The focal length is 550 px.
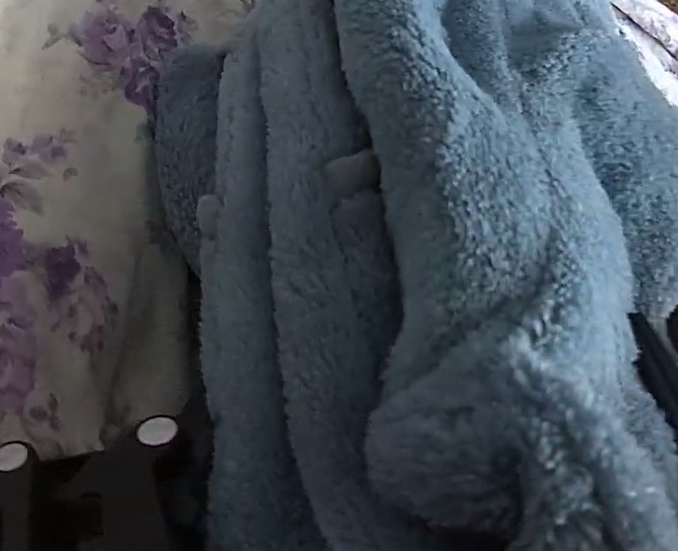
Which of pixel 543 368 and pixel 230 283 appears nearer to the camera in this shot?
pixel 543 368

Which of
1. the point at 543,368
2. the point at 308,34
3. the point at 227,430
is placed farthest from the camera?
the point at 308,34

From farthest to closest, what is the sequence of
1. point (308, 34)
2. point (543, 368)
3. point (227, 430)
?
point (308, 34) > point (227, 430) > point (543, 368)

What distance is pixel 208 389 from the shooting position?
9.7 cm

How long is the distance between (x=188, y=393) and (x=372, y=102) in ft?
0.250

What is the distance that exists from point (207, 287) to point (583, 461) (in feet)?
0.255

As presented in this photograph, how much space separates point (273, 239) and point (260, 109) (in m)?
0.036

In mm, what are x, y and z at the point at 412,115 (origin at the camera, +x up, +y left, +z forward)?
(28, -13, 92)

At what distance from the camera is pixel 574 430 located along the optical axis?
66mm

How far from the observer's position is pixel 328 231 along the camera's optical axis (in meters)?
0.096

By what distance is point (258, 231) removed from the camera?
107 millimetres

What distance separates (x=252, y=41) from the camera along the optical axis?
0.130m

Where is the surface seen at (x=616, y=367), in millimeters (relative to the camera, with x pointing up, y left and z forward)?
(-17, -46, 83)

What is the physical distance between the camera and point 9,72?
0.393ft

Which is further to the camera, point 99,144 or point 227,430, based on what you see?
point 99,144

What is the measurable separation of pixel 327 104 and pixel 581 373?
70 mm

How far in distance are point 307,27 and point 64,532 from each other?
4.54 inches

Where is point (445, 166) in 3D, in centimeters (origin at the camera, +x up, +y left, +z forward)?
(1.8, -1.7, 8.7)

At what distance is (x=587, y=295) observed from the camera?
8.1cm

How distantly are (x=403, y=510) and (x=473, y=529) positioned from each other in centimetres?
1.1

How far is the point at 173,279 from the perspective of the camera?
0.129 metres

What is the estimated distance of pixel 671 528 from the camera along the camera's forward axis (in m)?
0.061
